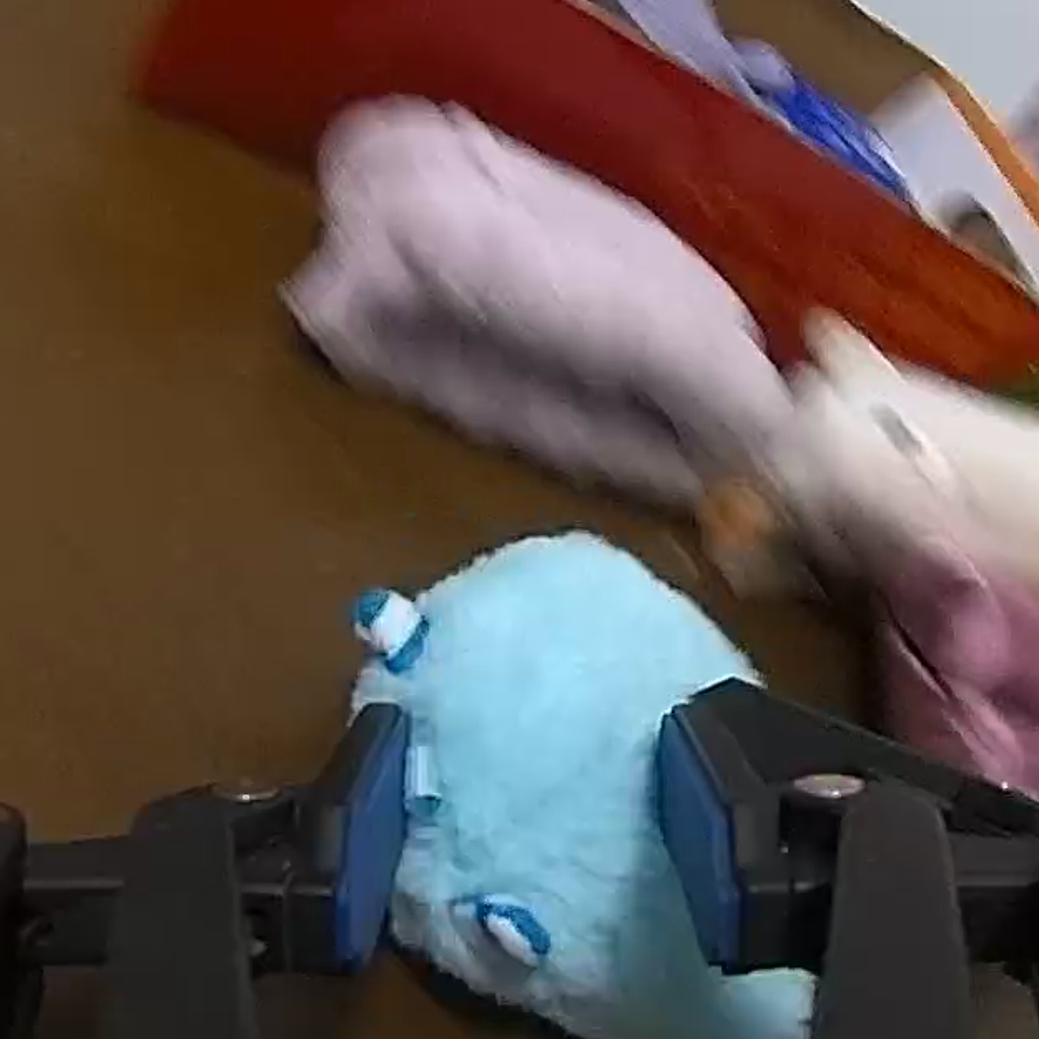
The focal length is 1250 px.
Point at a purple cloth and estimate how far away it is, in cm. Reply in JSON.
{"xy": [487, 288], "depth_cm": 23.2}
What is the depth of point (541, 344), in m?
0.240
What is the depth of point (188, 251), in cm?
24.2
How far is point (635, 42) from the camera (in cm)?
26.8
